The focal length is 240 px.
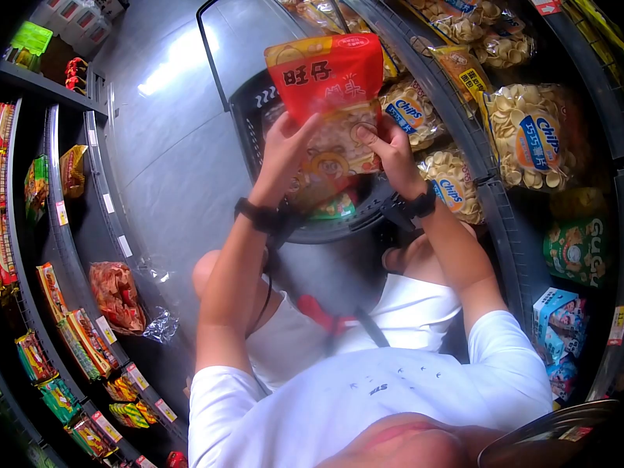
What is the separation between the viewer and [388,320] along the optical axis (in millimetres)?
513

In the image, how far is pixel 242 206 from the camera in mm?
342

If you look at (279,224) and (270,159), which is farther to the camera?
(279,224)

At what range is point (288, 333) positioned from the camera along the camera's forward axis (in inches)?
18.73

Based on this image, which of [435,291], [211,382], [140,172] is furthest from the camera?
[140,172]

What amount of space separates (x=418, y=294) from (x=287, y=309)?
0.294 meters

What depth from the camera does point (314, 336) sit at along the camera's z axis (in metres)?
0.530

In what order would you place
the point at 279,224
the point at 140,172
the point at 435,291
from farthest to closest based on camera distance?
the point at 140,172
the point at 435,291
the point at 279,224

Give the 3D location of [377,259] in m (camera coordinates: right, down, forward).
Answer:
(0.252, 0.097, 0.906)

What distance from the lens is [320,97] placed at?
0.309 meters

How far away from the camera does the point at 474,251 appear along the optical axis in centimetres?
35.4

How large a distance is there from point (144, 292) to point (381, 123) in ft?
3.214

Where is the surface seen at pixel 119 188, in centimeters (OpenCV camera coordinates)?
(-95.9, -22.6, 89.0)

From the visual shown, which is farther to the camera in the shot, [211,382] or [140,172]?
[140,172]

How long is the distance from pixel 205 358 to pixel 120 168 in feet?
3.736

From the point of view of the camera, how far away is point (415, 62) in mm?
403

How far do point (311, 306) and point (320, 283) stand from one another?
10.2 cm

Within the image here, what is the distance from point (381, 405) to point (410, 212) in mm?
299

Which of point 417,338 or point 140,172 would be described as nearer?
point 417,338

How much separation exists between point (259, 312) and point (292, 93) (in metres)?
0.366

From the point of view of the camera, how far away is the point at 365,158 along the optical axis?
376mm

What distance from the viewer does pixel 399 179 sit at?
342mm

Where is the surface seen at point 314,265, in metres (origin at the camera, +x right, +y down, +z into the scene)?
(0.011, 0.124, 0.949)
